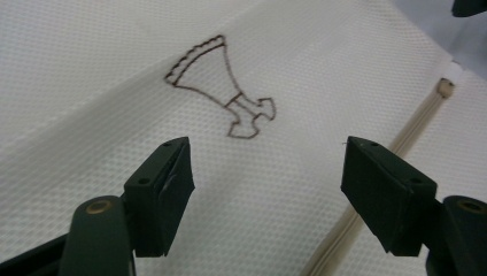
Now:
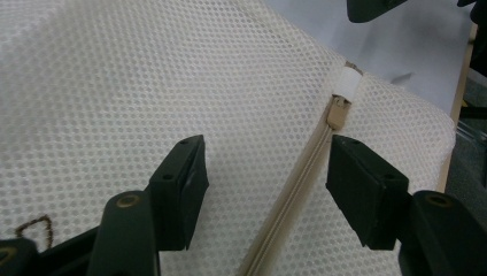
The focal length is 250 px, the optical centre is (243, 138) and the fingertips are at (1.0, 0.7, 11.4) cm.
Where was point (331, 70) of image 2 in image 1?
[439, 63]
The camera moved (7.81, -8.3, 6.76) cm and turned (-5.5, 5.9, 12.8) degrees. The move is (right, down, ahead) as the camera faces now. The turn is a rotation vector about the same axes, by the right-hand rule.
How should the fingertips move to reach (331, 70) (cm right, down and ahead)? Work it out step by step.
Match in image 1: (439, 63)
Lens distortion: small
With the camera's turn undone = (439, 63) rotated by (5.5, -5.9, -12.8) degrees = (385, 4)
Parallax in y = 4 − 70 = -66 px
Pixels from centre = 4 − 138 = -134 px
Depth = (focal length × move down − pixels from centre × move ahead) ÷ parallax = (250 × (-8.3) − (-134) × 6.76) ÷ (-66) = (-2075 − (-905.84)) ÷ (-66) = -1169.16 ÷ (-66) = 17.7 cm
Right of the camera = (x − centre x) × depth ÷ focal length = (331 − 243) × 17.7 ÷ 250 = 6.2 cm
Down from the camera = (y − centre y) × depth ÷ focal length = (70 − 138) × 17.7 ÷ 250 = -4.8 cm
Offset = (right, down, depth) − fingertips = (6.2, -4.8, 17.7) − (1.0, 0.7, 11.4) = (5.2, -5.5, 6.3) cm
Between the fingers? no
